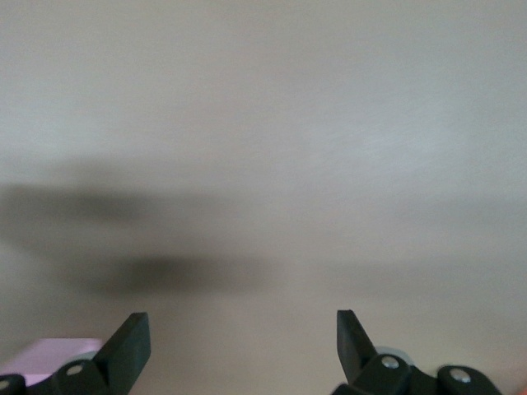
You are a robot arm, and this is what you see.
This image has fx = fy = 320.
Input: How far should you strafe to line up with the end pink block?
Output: 0.222 metres to the left.
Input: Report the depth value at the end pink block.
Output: About 0.324 metres.
